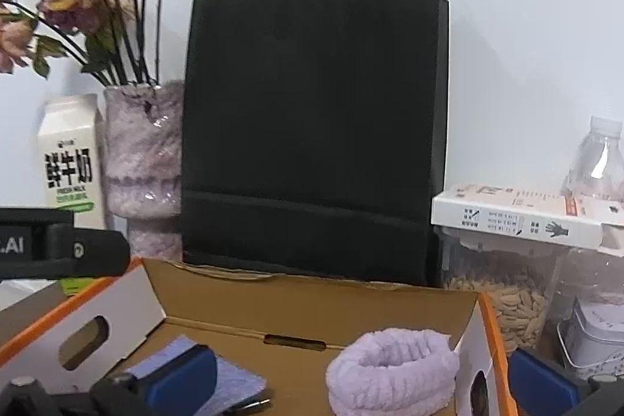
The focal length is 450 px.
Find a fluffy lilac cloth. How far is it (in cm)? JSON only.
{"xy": [394, 376], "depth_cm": 28.2}
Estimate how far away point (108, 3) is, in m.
0.348
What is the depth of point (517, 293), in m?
0.370
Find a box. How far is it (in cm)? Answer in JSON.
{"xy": [280, 327], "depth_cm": 40.1}
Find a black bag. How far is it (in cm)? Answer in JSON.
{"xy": [314, 129], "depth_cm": 37.1}
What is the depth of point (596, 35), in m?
0.371
